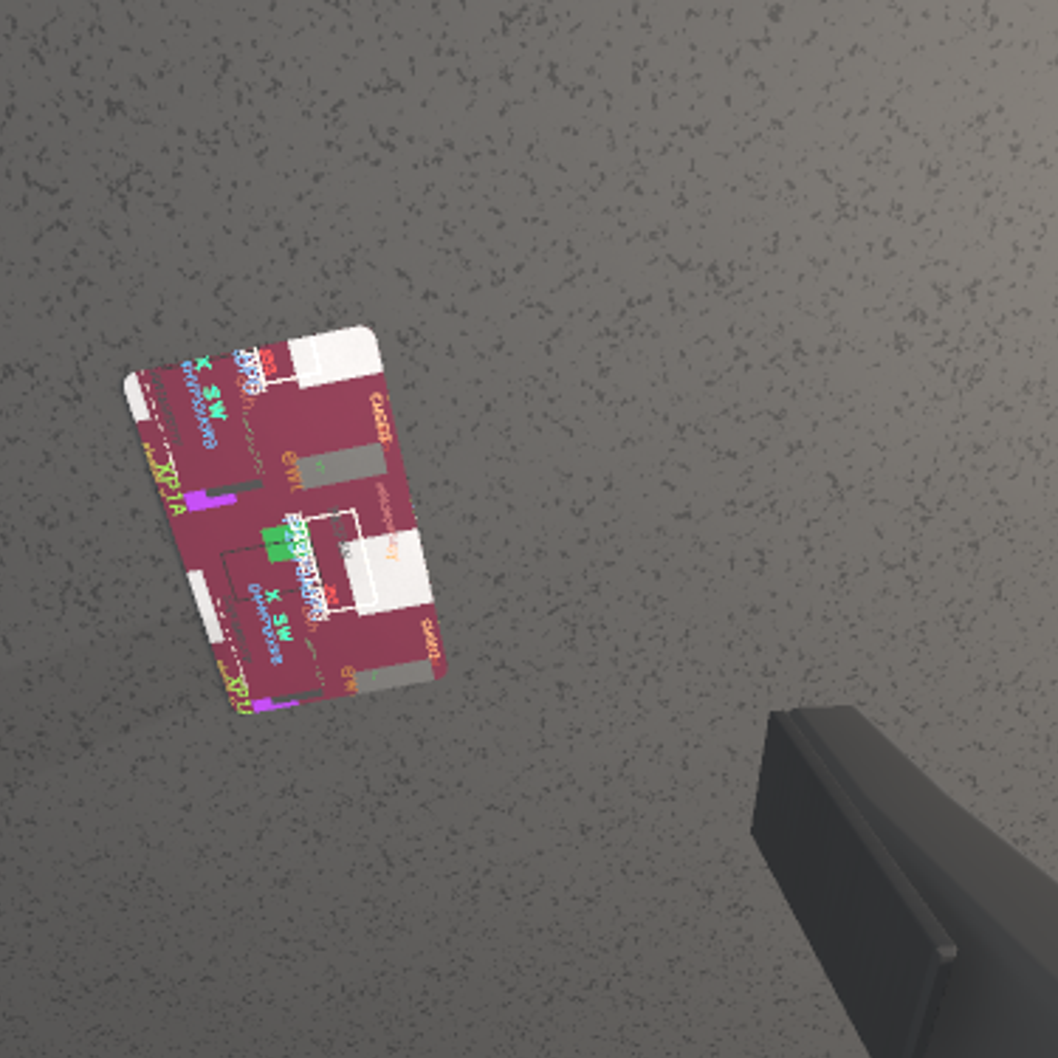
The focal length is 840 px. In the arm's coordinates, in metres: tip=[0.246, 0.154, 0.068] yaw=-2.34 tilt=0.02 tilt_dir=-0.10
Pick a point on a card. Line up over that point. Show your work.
Card: pixel (294, 517)
Spot straight below the gripper: (375, 529)
Offset right in the picture ≈ -0.018 m
Offset up in the picture ≈ 0.004 m
Picture right, in the arm's axes = (cos(yaw), sin(yaw)) = (cos(-2.34), sin(-2.34)) = (-0.696, -0.718)
Picture up, in the arm's axes = (-sin(yaw), cos(yaw)) = (0.718, -0.696)
Move = offset right × picture right + offset up × picture up = -0.018 × (-0.696, -0.718) + 0.004 × (0.718, -0.696) = (0.015, 0.010) m
Target = tip + move = (0.246, 0.154) + (0.015, 0.010) = (0.261, 0.164) m
Length of the move = √(0.015² + 0.010²) = 0.018 m
Already lined up (within 0.02 m)? 0.018 < 0.02, so yes
